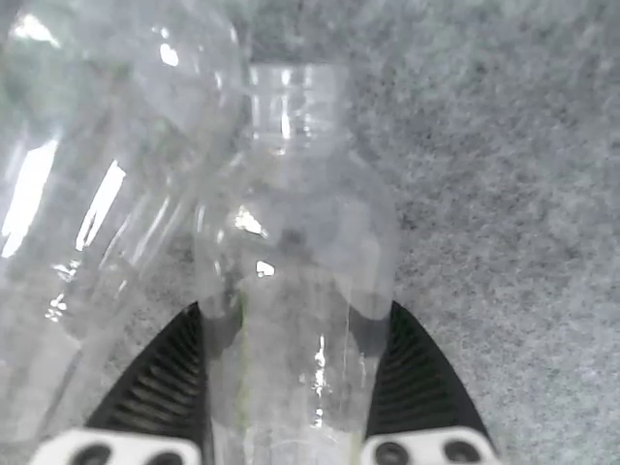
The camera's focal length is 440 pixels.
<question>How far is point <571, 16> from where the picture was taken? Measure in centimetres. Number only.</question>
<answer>9.5</answer>
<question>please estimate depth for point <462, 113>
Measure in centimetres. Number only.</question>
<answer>10.2</answer>
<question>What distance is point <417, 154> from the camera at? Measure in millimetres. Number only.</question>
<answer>106</answer>
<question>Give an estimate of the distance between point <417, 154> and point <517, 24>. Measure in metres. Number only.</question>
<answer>0.034</answer>
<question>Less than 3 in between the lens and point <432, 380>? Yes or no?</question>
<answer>no</answer>
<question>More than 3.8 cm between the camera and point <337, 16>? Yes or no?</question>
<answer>yes</answer>
